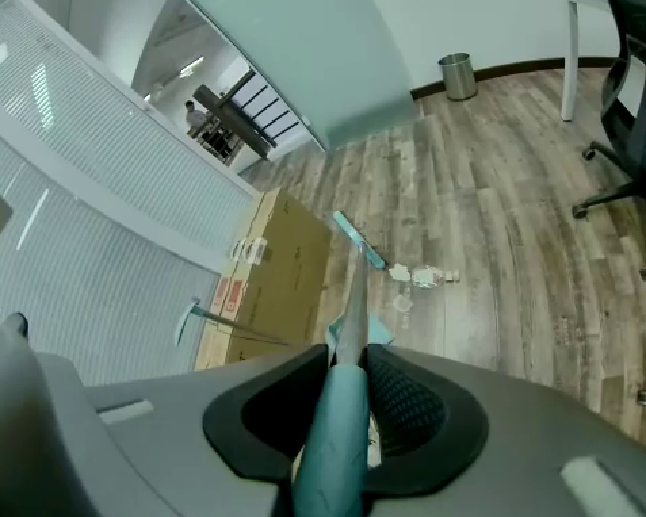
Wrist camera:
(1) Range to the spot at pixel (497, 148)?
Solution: 75.8 cm
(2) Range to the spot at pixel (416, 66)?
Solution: 107.2 cm
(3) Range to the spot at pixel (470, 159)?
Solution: 84.5 cm
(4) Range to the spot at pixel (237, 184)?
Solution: 104.3 cm
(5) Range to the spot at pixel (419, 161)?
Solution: 105.5 cm
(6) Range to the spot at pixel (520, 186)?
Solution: 63.4 cm
